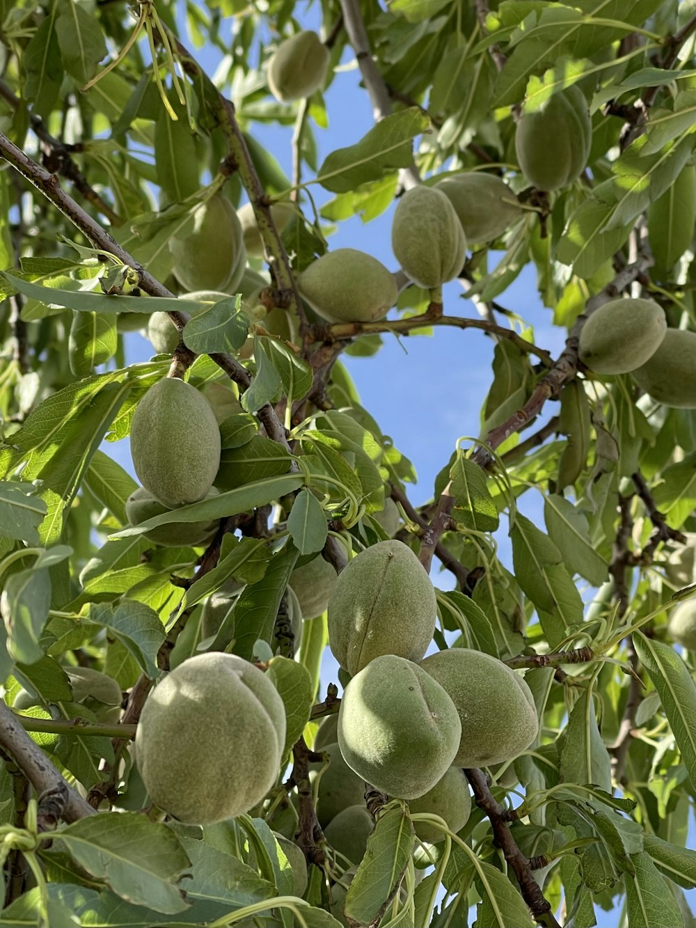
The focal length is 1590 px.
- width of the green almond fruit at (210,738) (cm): 4
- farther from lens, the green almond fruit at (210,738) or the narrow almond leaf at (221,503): narrow almond leaf
